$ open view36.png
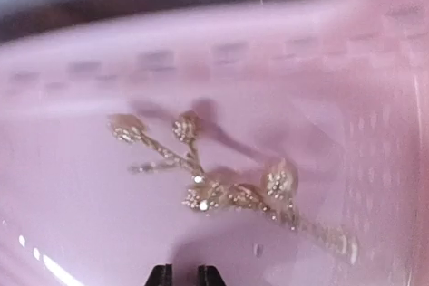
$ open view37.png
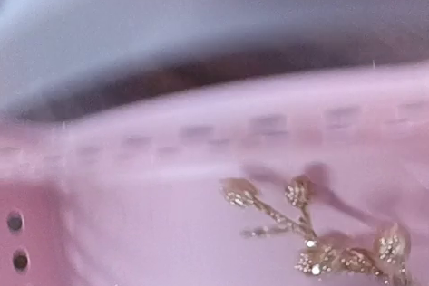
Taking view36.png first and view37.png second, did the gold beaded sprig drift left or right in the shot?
right
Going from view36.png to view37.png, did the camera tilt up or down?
up
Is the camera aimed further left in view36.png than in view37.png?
no
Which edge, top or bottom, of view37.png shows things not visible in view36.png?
top
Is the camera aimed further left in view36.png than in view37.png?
no
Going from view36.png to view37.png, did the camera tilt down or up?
up
